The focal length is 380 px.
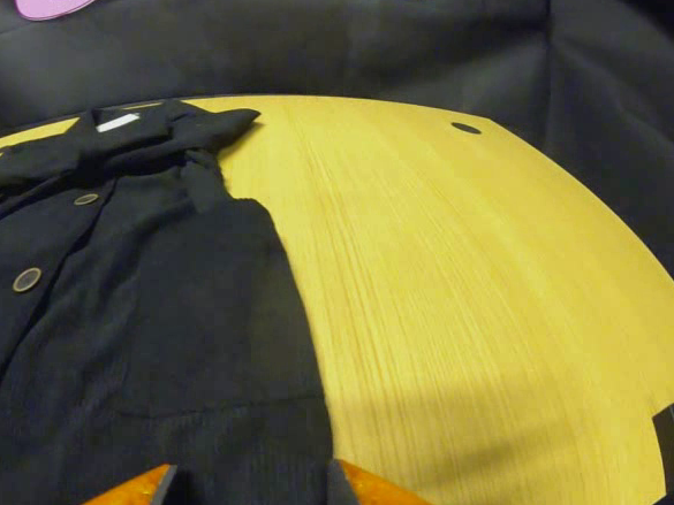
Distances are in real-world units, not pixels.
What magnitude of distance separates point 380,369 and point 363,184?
0.761 feet

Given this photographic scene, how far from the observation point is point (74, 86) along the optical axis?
695 mm

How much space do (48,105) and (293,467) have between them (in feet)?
3.427

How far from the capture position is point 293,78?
2.693 ft

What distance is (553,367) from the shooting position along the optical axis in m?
0.203

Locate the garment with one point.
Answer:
(137, 351)

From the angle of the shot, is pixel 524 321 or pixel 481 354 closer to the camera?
pixel 481 354

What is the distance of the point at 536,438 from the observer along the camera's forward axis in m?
0.158

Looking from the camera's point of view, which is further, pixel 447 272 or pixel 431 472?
pixel 447 272

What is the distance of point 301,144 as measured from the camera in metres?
0.453

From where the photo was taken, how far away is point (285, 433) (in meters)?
0.141

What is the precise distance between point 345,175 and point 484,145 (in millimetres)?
341

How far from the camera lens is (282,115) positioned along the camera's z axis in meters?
0.569

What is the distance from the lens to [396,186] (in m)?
0.375

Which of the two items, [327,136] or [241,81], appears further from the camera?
[241,81]

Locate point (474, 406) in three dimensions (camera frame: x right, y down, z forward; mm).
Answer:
(75, 82, 172)

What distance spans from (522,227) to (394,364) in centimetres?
24.8

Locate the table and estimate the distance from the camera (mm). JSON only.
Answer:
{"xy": [505, 316], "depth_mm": 234}

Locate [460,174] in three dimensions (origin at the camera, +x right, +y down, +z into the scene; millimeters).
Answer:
(151, -114, 439)
